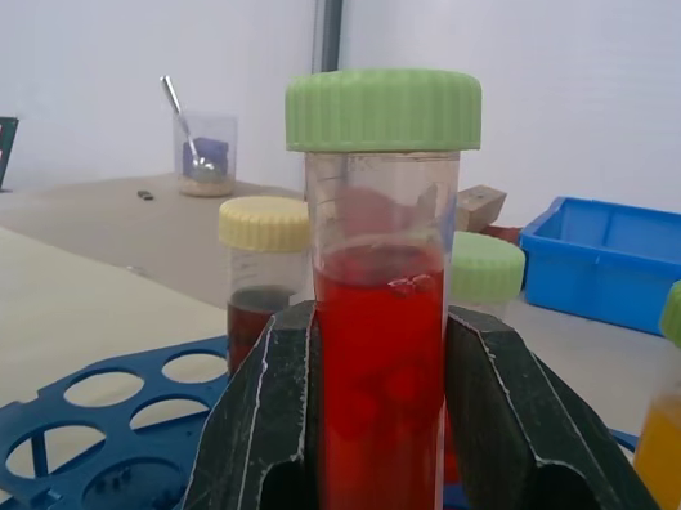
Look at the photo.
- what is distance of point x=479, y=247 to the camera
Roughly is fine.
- 15 cm.
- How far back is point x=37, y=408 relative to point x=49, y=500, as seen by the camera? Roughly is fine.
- 4 cm.
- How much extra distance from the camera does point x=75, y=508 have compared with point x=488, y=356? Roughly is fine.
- 6 cm.
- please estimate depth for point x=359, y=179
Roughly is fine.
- 8 cm.
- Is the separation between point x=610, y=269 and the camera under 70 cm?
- Yes.
